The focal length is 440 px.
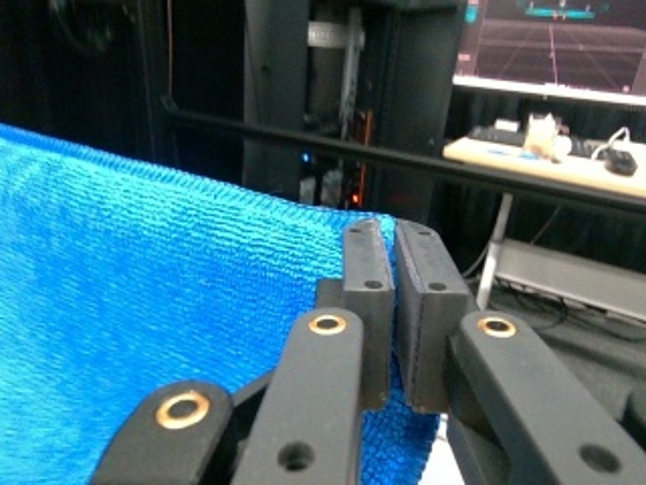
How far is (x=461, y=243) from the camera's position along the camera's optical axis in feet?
6.32

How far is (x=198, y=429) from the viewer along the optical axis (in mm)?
55

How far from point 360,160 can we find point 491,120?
3.151 ft

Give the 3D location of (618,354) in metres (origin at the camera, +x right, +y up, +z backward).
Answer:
(1.092, -0.414, -1.542)

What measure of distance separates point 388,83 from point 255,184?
790 mm

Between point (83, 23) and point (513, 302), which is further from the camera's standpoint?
point (513, 302)

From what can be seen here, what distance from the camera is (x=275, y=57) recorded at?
138.2 cm

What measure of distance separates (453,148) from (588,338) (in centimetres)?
105.8

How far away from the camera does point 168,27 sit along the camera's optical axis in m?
1.30

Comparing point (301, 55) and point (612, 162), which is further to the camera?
point (301, 55)

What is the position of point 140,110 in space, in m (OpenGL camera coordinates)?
(-0.555, 0.404, -1.372)

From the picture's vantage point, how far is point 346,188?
203.5cm

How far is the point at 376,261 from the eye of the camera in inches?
3.54

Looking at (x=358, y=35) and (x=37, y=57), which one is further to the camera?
(x=358, y=35)

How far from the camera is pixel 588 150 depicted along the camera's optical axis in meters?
1.11

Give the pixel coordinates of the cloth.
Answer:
[105,324]

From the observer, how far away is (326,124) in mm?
1941

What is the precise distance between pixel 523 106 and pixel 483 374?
5.951ft
